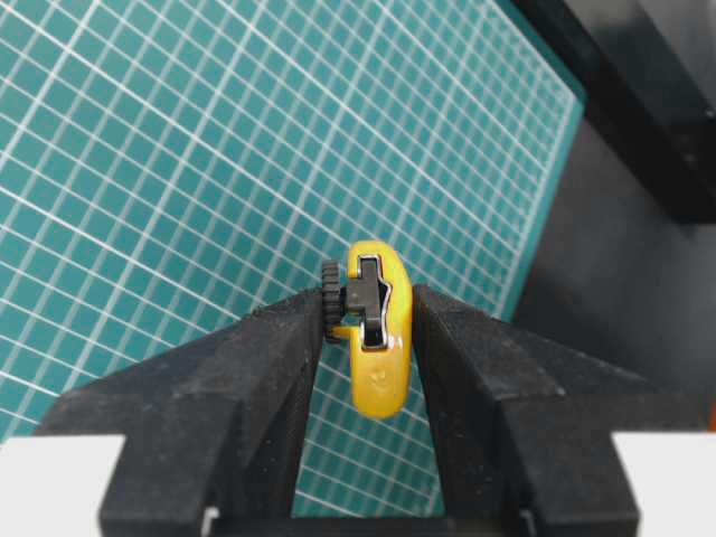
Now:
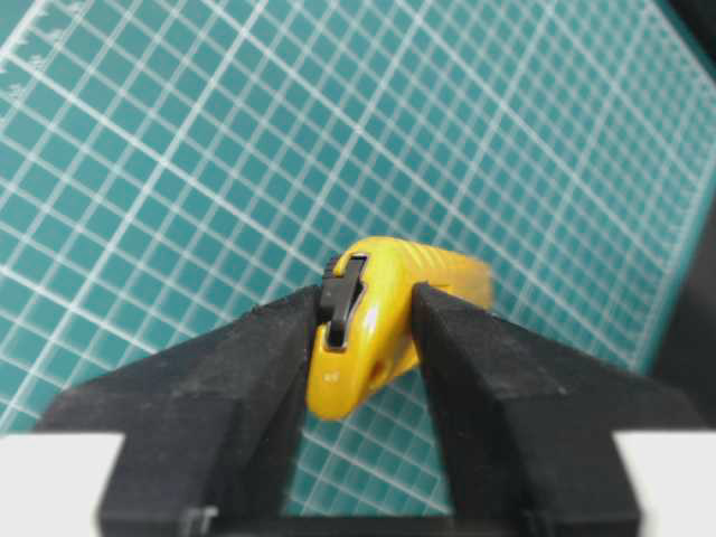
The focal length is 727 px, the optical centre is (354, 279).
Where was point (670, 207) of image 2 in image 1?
[517, 191]
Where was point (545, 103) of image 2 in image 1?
[386, 101]
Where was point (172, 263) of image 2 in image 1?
[7, 280]
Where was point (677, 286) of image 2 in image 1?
[527, 265]
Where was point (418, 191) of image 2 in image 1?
[262, 193]
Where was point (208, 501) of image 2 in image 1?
on the gripper
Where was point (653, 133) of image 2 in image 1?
[497, 123]
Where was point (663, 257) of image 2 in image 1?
[513, 239]
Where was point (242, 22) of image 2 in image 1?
[64, 40]
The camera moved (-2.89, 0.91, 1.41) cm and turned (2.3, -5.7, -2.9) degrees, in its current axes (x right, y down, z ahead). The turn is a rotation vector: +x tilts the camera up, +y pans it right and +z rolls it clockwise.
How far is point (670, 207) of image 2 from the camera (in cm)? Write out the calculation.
Match in image 1: (517, 191)
Lens distortion: small
Without the rotation = (517, 191) rotated by (-2.3, 5.7, 2.9) degrees = (598, 229)
Shift in x = 598 - 670 = -72 px
Pixels from centre = 598 - 354 = 244 px
Depth = (focal length * move right - pixels from centre * move ahead) / shift = (727 * (-2.89) - 244 * 1.41) / (-72) = (-2101.03 - 344.04) / (-72) = -2445.07 / (-72) = 34.0 cm
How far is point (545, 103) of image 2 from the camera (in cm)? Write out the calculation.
Match in image 1: (386, 101)
Lens distortion: small
Without the rotation = (386, 101) rotated by (-2.3, 5.7, 2.9) degrees = (467, 134)
Shift in x = 467 - 545 = -78 px
Pixels from centre = 467 - 354 = 113 px
Depth = (focal length * move right - pixels from centre * move ahead) / shift = (727 * (-2.89) - 113 * 1.41) / (-78) = (-2101.03 - 159.33) / (-78) = -2260.36 / (-78) = 29.0 cm
